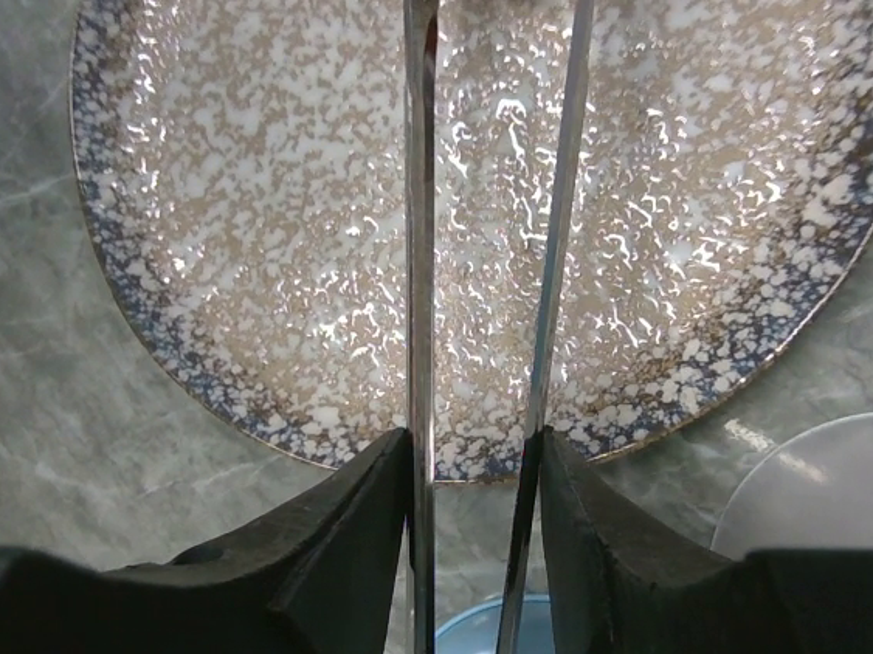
To bring the tool in line with the bare speckled plate at pixel (752,124), nudge it right.
To be level with the bare speckled plate at pixel (752,124), the gripper must still advance 0.088 meters.
